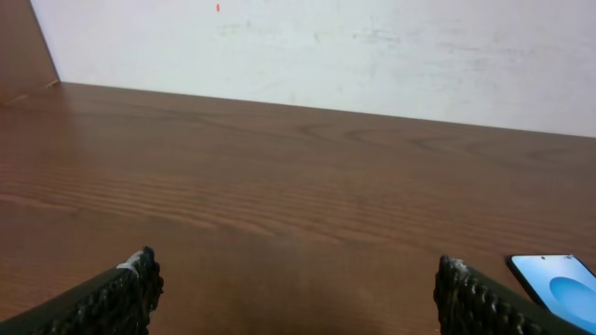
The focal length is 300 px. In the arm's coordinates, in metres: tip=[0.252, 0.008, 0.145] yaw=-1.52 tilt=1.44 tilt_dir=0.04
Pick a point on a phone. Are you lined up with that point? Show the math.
Phone: at (557, 280)
Where the gripper would land, going straight down: below the picture
Offset right in the picture: about 0.257 m
Offset up in the picture: about 0.120 m
Picture right, in the arm's axes = (cos(yaw), sin(yaw)) = (cos(-1.52), sin(-1.52)) = (0.051, -0.999)
Picture up, in the arm's axes = (-sin(yaw), cos(yaw)) = (0.999, 0.051)
Move = offset right * picture right + offset up * picture up = 0.257 * (0.051, -0.999) + 0.120 * (0.999, 0.051) = (0.133, -0.251) m
Goal = tip + move = (0.252, 0.008) + (0.133, -0.251) = (0.385, -0.243) m
Length of the move = sqrt(0.133^2 + (-0.251)^2) = 0.284 m
Lined up (within 0.02 m)? 0.284 >= 0.02, so no
